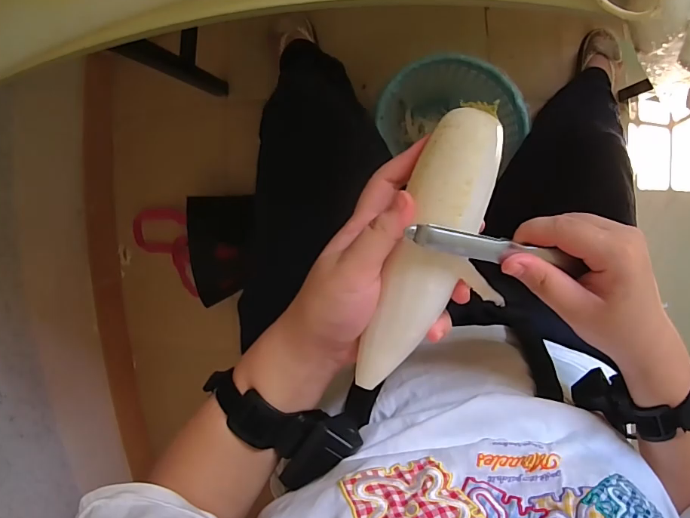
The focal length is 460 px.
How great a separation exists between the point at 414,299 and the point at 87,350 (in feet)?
3.227

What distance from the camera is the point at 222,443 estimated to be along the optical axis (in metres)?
0.302

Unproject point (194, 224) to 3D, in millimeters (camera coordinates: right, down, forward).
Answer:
(-308, -73, 913)

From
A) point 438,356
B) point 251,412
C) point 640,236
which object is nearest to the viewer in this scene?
point 640,236

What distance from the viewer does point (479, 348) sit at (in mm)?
361

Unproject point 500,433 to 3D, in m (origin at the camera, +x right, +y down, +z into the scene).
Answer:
(0.106, 0.118, 0.287)

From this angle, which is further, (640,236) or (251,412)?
(251,412)

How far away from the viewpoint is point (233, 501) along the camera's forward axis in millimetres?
308

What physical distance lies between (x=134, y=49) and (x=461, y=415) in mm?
664

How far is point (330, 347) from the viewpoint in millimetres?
292

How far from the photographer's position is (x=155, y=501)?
0.263 m

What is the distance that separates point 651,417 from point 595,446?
0.048 meters

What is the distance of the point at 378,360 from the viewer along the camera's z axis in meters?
0.286

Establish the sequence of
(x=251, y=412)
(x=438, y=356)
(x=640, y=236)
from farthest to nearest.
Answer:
(x=438, y=356)
(x=251, y=412)
(x=640, y=236)

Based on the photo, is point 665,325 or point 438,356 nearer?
point 665,325

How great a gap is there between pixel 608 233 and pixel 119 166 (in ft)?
3.802

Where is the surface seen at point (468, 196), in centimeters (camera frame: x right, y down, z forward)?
(7.1, -3.7, 25.9)

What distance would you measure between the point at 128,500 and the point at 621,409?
370 mm

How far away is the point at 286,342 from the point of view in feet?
0.954

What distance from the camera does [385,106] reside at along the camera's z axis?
0.741 m

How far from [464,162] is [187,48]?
0.793 metres

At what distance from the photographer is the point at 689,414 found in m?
0.247
